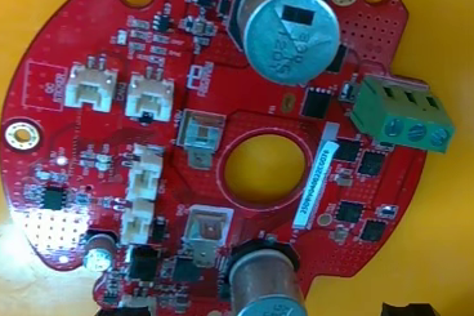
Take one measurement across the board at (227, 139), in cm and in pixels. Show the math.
Actual span: about 9.2 cm
Edge pixels: (45, 24), (387, 240)
Apparent span = sqrt((387 - 45)^2 + (240 - 24)^2) = 404 px
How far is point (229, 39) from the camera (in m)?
0.10
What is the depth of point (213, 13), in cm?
9.6
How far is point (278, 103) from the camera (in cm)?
10.7
